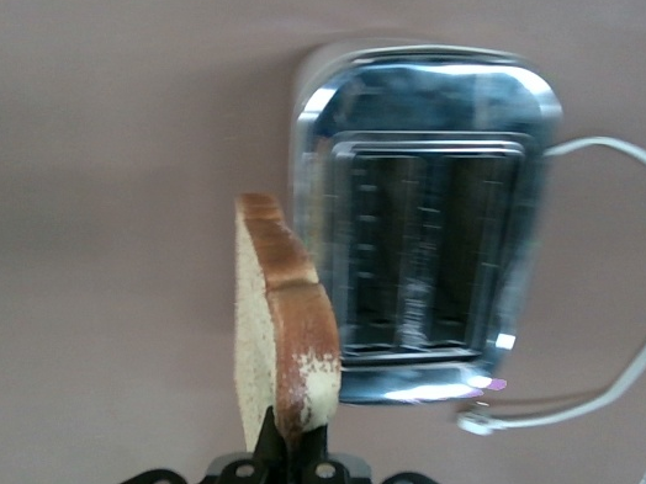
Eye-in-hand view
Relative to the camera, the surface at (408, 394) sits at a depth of 0.347 meters.
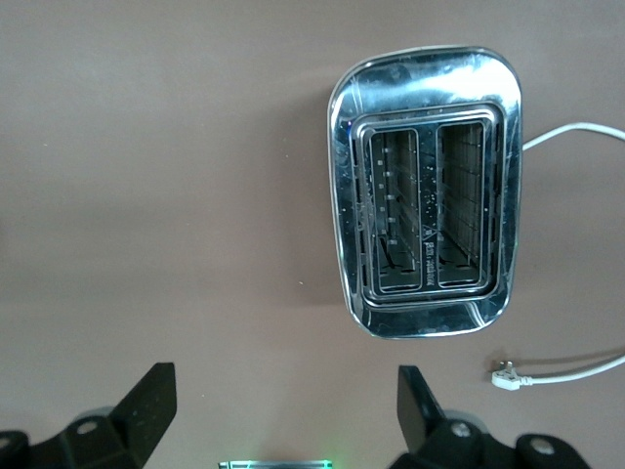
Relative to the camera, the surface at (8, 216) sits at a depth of 0.520 meters.
